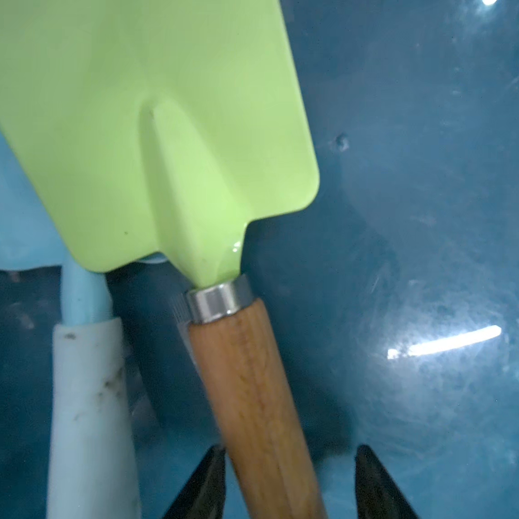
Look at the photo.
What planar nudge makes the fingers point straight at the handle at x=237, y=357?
Left 1.4 cm and up 3.6 cm
